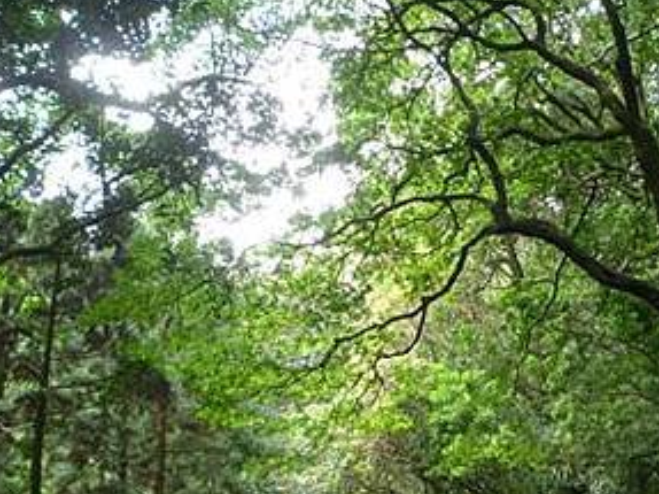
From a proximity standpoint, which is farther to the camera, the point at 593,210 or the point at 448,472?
the point at 448,472

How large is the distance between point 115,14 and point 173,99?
2.86 feet

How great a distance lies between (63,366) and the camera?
17.3 meters

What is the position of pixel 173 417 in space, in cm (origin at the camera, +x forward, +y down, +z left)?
(1785, 321, 291)

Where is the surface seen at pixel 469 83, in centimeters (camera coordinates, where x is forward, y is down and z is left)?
(812, -139, -121)

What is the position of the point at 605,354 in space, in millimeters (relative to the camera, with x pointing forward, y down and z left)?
(13054, 1533, -3925)

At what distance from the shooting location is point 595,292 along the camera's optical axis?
13.0 metres

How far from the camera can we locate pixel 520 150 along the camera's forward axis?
7.91 meters

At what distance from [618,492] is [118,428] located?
10.1m

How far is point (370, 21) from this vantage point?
726 cm

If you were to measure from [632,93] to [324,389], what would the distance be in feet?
10.7

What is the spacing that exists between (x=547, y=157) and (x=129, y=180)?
12.3 ft

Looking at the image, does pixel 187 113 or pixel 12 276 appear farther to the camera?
pixel 12 276

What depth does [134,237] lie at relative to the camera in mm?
9834

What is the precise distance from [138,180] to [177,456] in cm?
1229

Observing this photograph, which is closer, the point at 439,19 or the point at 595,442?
the point at 439,19

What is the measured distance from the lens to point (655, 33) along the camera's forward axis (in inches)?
278

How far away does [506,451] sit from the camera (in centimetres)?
1250

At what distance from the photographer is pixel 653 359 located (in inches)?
465

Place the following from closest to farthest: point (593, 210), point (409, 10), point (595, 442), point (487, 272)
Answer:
point (409, 10)
point (593, 210)
point (595, 442)
point (487, 272)

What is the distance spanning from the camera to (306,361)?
7564 mm

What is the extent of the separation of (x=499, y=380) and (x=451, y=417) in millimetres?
947

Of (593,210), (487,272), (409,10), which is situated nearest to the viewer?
(409,10)
